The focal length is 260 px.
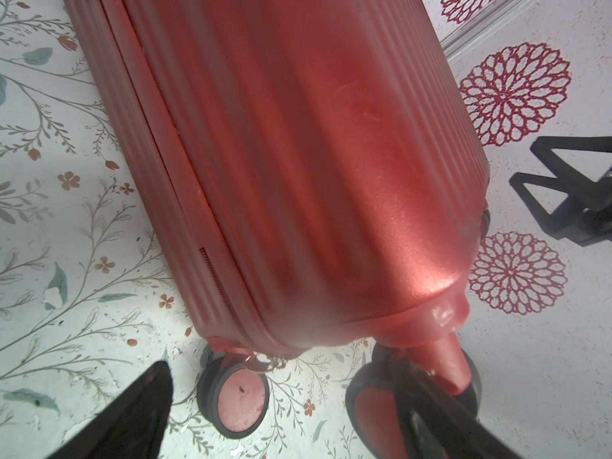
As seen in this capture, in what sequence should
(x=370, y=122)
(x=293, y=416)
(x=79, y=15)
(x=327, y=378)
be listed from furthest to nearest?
(x=327, y=378) > (x=293, y=416) > (x=79, y=15) > (x=370, y=122)

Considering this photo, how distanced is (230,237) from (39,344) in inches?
6.74

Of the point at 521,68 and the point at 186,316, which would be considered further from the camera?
the point at 521,68

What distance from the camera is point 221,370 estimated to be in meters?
0.223

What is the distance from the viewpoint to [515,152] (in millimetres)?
608

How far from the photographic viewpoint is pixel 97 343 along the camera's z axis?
0.643 feet

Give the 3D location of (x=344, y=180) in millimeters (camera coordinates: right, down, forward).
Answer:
(15, -19, 106)

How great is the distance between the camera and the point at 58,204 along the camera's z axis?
0.671 feet

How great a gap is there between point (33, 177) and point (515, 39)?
86.9cm

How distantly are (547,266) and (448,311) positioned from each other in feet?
2.129

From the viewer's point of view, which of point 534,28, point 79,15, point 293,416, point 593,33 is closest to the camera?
point 79,15

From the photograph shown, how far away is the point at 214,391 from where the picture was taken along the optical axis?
0.683 ft

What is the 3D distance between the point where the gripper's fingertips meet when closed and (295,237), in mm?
52

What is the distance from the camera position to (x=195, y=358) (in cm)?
24.2

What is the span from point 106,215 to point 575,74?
0.821 m

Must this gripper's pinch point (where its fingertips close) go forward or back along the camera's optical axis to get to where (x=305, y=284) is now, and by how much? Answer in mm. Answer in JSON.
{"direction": "forward", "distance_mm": 27}

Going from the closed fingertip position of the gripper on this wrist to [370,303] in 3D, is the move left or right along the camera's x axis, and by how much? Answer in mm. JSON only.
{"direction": "right", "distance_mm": 33}

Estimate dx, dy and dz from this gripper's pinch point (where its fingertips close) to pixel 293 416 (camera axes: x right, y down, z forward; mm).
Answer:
(-9, 151, 200)

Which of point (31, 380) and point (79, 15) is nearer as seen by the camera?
point (31, 380)

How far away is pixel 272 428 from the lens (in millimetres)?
274

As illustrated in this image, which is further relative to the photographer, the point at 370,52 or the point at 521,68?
the point at 521,68

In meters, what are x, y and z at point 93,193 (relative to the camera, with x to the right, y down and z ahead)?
(-0.197, -0.031, 0.225)

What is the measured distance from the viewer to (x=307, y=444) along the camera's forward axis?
0.297 metres

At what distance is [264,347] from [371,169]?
0.117 m

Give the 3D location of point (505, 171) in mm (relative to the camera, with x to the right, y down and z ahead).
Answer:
(456, -124, 621)

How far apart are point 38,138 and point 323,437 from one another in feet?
1.365

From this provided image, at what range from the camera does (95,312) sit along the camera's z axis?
0.660 feet
